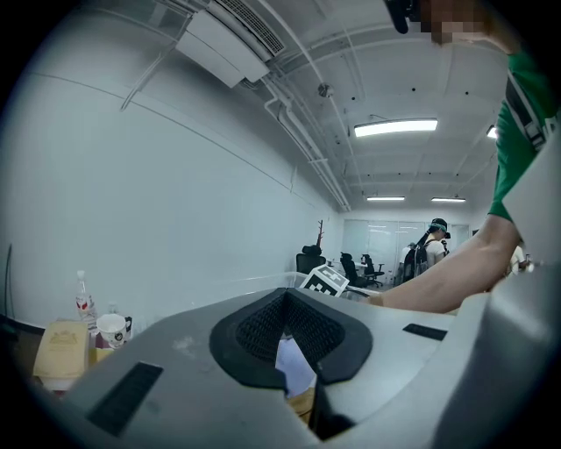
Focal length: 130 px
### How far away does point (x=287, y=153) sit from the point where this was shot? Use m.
2.39

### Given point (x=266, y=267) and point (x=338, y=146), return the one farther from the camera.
point (x=338, y=146)

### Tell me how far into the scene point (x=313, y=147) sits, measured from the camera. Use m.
2.02

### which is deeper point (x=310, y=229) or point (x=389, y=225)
point (x=389, y=225)

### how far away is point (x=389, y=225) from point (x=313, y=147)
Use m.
4.03

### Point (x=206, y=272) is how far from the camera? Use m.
1.27

